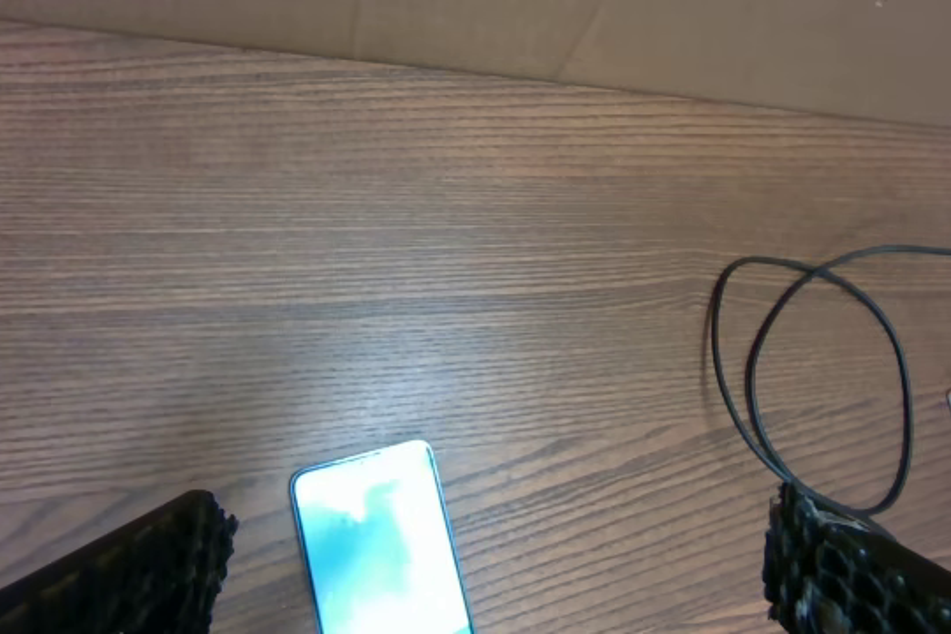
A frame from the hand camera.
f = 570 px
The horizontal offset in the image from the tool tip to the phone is 6.9cm left.
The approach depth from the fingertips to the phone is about 15.3cm.
